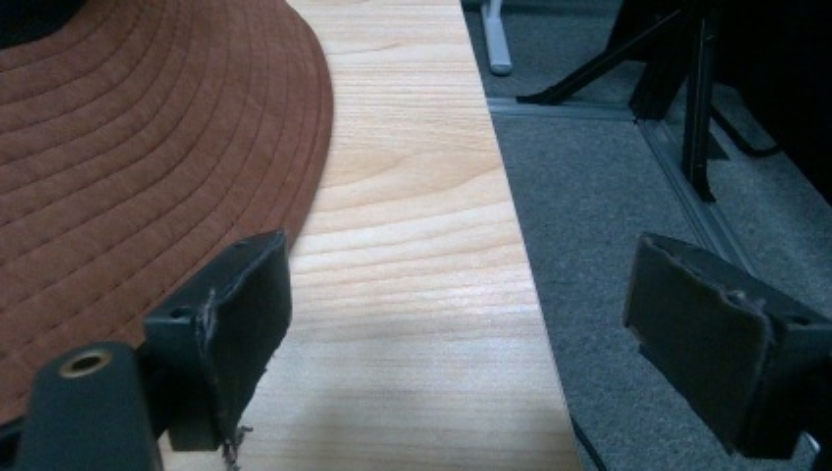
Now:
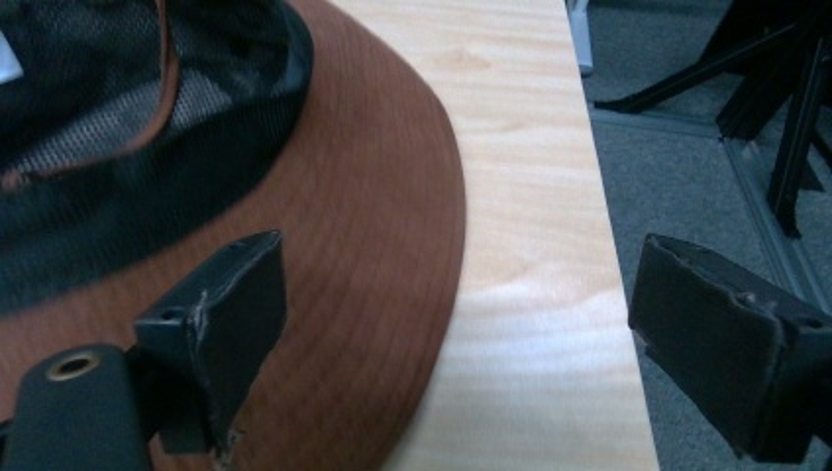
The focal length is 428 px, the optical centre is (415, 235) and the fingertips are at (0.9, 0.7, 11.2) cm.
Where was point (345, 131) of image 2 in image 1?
[182, 33]
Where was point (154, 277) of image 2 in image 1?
out of view
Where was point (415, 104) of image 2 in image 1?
[275, 20]
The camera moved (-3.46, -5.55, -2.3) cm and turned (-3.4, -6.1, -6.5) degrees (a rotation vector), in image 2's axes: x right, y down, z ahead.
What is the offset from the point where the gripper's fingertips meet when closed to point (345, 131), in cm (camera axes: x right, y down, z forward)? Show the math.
Match in image 1: (182, 33)
Lens distortion: small
Corrected for the turn = (182, 33) rotated by (3.4, 6.1, 6.5) degrees = (257, -11)
Parallax in y = -11 - 131 = -142 px
Pixels from centre = -11 - 235 = -246 px
Depth = (focal length × move down - pixels from centre × move ahead) / parallax = (428 × (-5.55) - (-246) × (-2.3)) / (-142) = (-2375.4 - 565.8) / (-142) = -2941.2 / (-142) = 20.7 cm
Right of the camera = (x - centre x) × depth / focal length = (345 - 415) × 20.7 / 428 = -3.4 cm
Down from the camera = (y - centre y) × depth / focal length = (131 - 235) × 20.7 / 428 = -5.0 cm
From the fingertips = (right, down, depth) - fingertips = (-3.4, -5.0, 20.7) - (0.9, 0.7, 11.2) = (-4.3, -5.7, 9.5) cm
Between the fingers? no
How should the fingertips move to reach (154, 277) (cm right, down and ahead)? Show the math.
Match in image 1: out of view, so can't triangulate
Depth ≈ 17.2 cm
Right of the camera = (x - centre x) × depth / focal length = (154 - 415) × 17.2 / 428 = -10.5 cm
Down from the camera = (y - centre y) × depth / focal length = (277 - 235) × 17.2 / 428 = 1.7 cm
From the fingertips = (right, down, depth) - fingertips = (-10.5, 1.7, 17.2) - (0.9, 0.7, 11.2) = (-11.4, 1.0, 6.0) cm
Between the fingers? no
